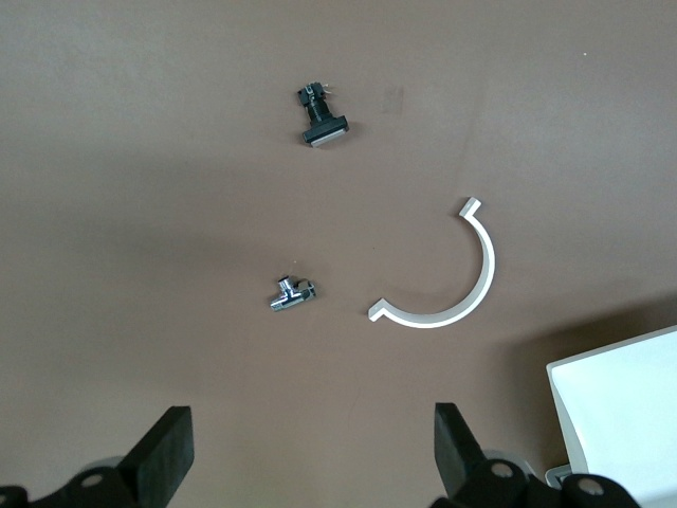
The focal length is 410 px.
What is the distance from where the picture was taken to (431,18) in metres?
0.438

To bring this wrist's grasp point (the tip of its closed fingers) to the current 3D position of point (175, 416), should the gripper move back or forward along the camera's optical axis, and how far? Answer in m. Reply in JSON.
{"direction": "back", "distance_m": 0.024}

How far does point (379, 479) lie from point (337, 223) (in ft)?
1.286

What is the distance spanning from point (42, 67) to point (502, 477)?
1.927 ft

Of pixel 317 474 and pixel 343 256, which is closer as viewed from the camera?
pixel 343 256

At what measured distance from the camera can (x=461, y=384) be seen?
0.560 m

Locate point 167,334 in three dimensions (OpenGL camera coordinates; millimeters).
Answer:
(-234, -103, -549)

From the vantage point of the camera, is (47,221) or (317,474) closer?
(47,221)

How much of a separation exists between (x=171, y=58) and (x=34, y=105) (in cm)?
17.3

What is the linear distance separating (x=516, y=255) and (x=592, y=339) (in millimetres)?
162

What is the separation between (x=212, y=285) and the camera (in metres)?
0.528

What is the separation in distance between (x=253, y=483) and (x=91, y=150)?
512mm

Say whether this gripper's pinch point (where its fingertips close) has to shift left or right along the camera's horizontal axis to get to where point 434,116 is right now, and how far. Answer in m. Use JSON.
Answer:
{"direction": "right", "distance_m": 0.116}

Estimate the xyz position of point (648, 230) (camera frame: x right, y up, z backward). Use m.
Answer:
(0.375, 0.035, -0.496)

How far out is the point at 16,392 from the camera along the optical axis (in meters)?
0.578

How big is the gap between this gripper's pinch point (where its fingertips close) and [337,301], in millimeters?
366

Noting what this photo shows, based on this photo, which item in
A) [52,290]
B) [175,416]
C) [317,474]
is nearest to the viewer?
[175,416]

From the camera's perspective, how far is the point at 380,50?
44.8 cm

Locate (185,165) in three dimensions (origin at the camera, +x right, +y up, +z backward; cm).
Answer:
(-18.6, 11.1, -48.7)

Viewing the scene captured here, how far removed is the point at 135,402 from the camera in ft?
1.900

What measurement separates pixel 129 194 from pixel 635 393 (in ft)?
2.160

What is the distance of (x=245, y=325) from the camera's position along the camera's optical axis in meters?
0.543

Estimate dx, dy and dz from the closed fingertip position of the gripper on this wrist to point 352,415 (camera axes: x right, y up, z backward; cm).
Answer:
(2.6, -15.9, -41.3)

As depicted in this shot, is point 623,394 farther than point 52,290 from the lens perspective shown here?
No

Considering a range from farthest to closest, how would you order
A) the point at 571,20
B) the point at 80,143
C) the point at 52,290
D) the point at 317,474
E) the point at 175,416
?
the point at 317,474
the point at 52,290
the point at 80,143
the point at 571,20
the point at 175,416

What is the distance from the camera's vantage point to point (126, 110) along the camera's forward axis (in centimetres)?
47.1

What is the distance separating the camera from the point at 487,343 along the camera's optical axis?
21.37 inches
